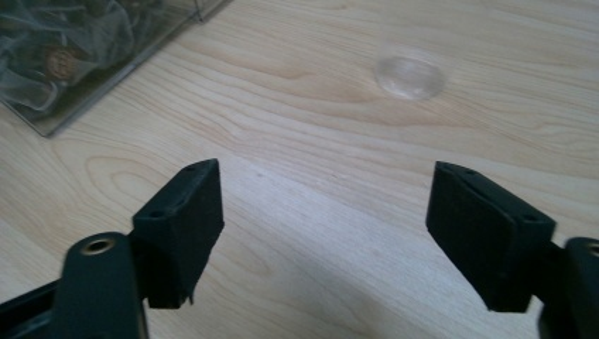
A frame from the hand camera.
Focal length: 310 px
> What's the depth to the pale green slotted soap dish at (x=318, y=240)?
not in frame
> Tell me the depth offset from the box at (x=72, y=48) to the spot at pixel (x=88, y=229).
-2.7 centimetres
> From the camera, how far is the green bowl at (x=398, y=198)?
no green bowl in this image
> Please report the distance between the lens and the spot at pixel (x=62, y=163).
17.5 centimetres
